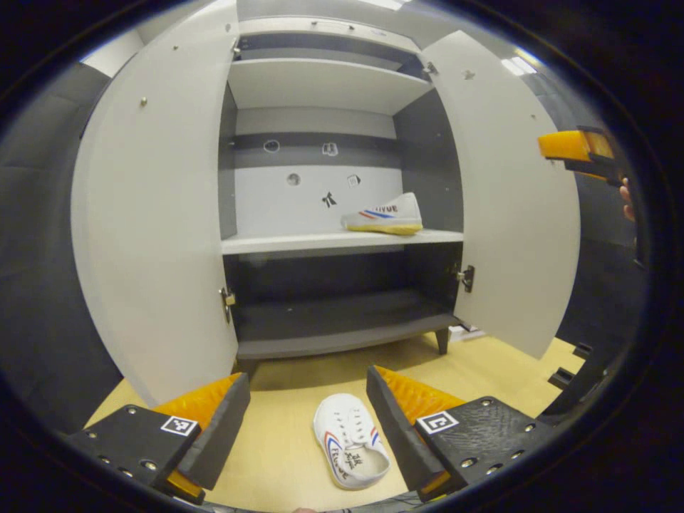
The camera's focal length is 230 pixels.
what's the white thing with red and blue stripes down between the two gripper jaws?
a white sneaker
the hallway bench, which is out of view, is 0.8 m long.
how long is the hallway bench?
the hallway bench is 0.8 m long.
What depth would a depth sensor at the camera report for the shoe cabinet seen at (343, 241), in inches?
About 15.0 inches.
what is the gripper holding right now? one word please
nothing
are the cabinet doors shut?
no, both doors are wide open.
